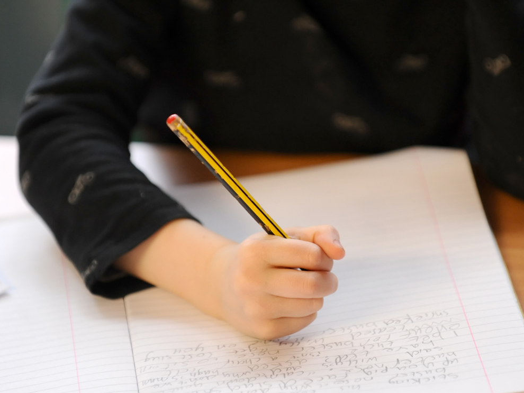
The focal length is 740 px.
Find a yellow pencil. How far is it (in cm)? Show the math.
Location: (224, 175)
Edge pixels: (169, 117), (285, 237)
Size in pixels = sqrt((285 - 169)**2 + (237 - 117)**2) = 167 px
True size ~ 10.0 cm
Distance = focal length * true size / size in pixels = 740 * 10.0 / 167 = 44.3 cm
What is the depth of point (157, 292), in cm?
53.5
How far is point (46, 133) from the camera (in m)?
0.593
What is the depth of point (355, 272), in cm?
52.8
